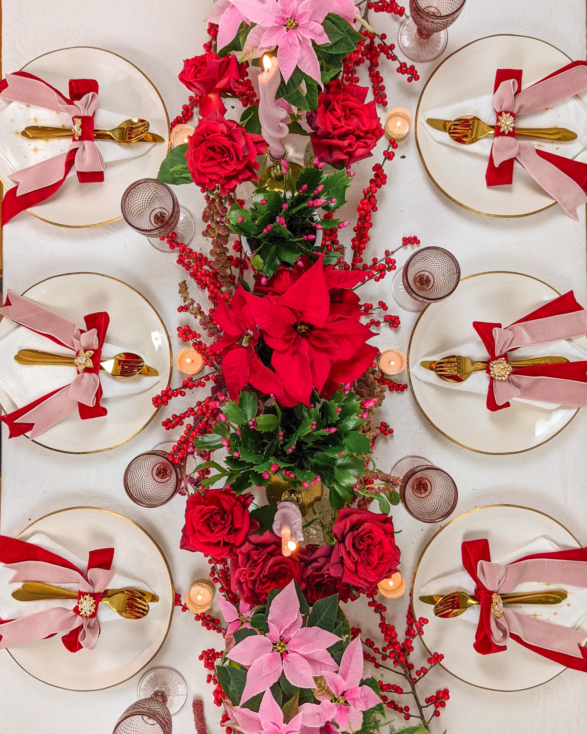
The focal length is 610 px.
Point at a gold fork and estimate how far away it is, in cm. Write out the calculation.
Location: (469, 366)
Edge pixels: (424, 368), (568, 360)
Apparent span = sqrt((568 - 424)**2 + (368 - 360)**2) = 144 px
Actual span ~ 20.9 cm
Distance = focal length * actual span / apparent span = 610 * 20.9 / 144 = 88.5 cm
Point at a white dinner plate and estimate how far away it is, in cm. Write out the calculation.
Location: (114, 635)
Edge pixels: (91, 689), (115, 513)
Apparent span = sqrt((115 - 91)**2 + (689 - 513)**2) = 178 px
Actual span ~ 26.2 cm
Distance = focal length * actual span / apparent span = 610 * 26.2 / 178 = 89.8 cm
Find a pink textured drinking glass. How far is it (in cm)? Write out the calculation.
Location: (156, 213)
Edge pixels: (128, 188), (189, 242)
Apparent span = sqrt((189 - 128)**2 + (242 - 188)**2) = 81 px
Actual span ~ 11.9 cm
Distance = focal length * actual span / apparent span = 610 * 11.9 / 81 = 89.6 cm
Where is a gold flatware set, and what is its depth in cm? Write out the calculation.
Location: (481, 129)
Edge pixels: (428, 123), (576, 135)
Apparent span = sqrt((576 - 428)**2 + (135 - 123)**2) = 148 px
Actual span ~ 21.6 cm
Distance = focal length * actual span / apparent span = 610 * 21.6 / 148 = 89.0 cm
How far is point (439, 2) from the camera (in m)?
0.874
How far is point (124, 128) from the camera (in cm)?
89.5
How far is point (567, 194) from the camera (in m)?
0.893
